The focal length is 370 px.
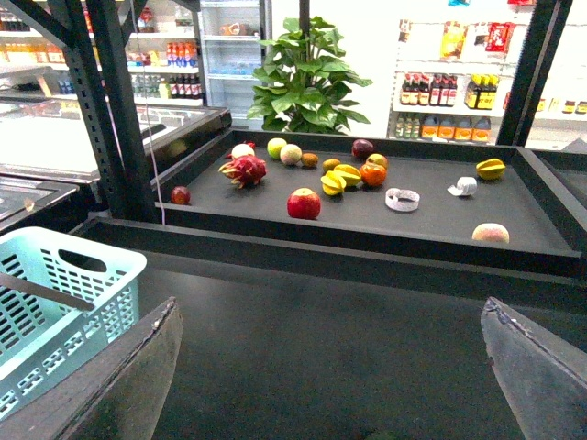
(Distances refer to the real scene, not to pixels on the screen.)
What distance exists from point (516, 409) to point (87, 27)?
910mm

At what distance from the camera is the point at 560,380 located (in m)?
0.073

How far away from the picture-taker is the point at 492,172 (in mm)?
1265

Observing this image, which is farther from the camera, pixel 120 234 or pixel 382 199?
pixel 382 199

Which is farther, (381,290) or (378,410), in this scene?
(381,290)

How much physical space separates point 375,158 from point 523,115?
0.753 metres

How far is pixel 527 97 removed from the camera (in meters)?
1.500

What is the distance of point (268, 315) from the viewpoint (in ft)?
2.324

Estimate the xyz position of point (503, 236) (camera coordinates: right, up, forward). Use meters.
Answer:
(0.494, -0.027, 0.852)

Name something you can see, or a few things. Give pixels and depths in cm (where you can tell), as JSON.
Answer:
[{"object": "red apple", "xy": [303, 203], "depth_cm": 100.6}, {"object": "table", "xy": [321, 348], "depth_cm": 63.9}, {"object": "shelf", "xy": [385, 225]}, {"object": "basket", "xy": [114, 312], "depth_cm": 53.7}, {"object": "dragon fruit", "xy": [245, 170], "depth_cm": 121.3}]

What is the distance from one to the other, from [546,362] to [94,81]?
35.53 inches

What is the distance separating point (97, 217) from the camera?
897 mm

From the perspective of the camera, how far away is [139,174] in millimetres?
898

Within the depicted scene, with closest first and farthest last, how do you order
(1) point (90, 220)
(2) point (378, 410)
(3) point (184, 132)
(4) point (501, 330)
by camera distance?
(4) point (501, 330) < (2) point (378, 410) < (1) point (90, 220) < (3) point (184, 132)

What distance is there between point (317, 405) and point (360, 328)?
173mm

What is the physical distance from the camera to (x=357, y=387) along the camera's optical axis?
576 millimetres

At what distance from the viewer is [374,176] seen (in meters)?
1.217

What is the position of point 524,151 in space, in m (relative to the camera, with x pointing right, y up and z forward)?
(0.852, 0.269, 1.339)
